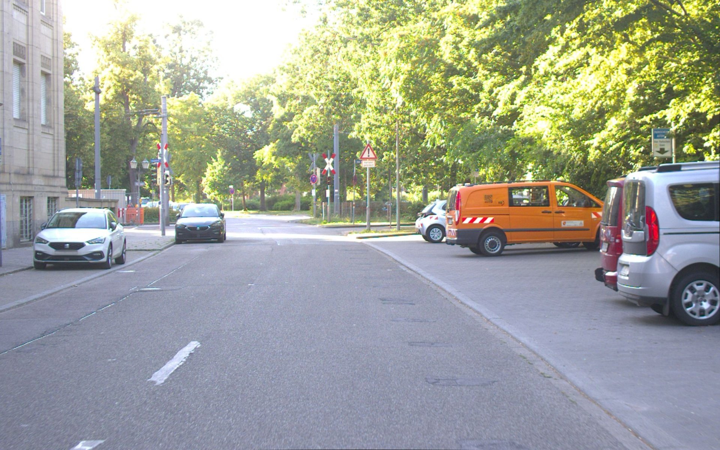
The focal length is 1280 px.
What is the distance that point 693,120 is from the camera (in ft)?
108

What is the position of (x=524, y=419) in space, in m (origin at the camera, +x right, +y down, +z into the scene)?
(1.17, 1.39, 9.05)

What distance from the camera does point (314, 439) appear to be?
26.9 ft

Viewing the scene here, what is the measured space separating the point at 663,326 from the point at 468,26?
31.0 meters

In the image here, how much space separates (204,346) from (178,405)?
3.78m

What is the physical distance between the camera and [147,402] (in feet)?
32.1

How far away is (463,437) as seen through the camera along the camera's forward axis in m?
8.32

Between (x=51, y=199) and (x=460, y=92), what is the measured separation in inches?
596

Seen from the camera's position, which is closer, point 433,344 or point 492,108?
point 433,344

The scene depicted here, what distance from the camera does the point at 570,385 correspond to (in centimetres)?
1089

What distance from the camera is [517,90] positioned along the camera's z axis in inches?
1534

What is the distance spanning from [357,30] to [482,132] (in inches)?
805

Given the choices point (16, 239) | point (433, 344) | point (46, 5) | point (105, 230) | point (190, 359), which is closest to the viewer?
point (190, 359)

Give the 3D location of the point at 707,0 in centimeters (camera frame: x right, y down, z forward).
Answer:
(865, -539, 3174)

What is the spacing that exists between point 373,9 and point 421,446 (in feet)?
161

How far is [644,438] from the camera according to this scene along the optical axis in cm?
848

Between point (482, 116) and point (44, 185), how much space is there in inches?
587

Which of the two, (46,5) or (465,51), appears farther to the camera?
(465,51)

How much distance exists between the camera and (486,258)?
3169 centimetres

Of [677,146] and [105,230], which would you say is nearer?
[105,230]

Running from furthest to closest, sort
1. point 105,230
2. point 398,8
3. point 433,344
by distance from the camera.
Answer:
point 398,8 > point 105,230 > point 433,344

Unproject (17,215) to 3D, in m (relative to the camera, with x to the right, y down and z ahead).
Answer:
(-9.86, -0.14, 37.19)

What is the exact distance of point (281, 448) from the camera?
7883 mm
